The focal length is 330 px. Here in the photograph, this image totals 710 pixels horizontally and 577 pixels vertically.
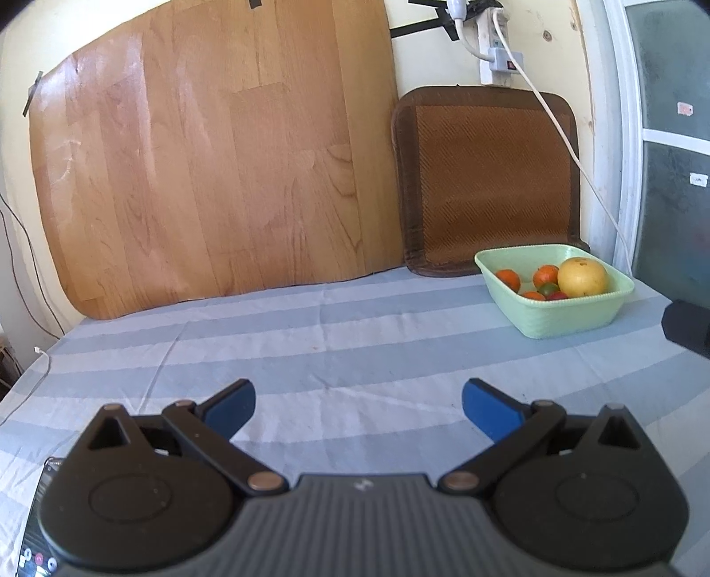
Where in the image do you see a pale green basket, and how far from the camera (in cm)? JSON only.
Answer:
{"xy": [564, 318], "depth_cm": 30.0}

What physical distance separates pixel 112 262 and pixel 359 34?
60.8cm

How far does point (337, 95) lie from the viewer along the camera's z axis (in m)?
0.437

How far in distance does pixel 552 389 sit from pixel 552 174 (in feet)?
1.524

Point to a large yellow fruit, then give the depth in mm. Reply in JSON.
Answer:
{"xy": [582, 278], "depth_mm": 308}

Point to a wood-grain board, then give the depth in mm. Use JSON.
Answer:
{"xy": [213, 169], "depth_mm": 468}

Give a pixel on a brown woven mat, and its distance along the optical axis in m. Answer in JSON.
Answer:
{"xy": [486, 182], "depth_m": 0.524}

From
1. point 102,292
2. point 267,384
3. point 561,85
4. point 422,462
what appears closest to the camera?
point 422,462

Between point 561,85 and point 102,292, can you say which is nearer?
point 561,85

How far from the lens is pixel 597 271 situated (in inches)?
11.93

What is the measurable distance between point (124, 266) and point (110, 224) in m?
0.089

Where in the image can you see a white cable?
(572, 152)

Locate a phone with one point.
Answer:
(33,524)

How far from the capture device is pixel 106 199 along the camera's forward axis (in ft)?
1.504

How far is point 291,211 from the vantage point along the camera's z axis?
0.508 metres

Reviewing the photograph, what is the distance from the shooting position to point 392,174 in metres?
0.509

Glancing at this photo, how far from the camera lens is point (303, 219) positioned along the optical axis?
1.688 feet

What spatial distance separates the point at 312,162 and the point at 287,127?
0.071 meters

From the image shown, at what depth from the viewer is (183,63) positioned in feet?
1.232

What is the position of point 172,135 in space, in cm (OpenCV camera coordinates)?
(-32.1, -28.5, 43.2)

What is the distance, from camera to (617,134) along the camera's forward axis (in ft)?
1.469

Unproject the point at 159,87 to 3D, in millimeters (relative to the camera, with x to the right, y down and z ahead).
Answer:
(-348, -370, 387)

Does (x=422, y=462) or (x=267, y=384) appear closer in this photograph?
(x=422, y=462)
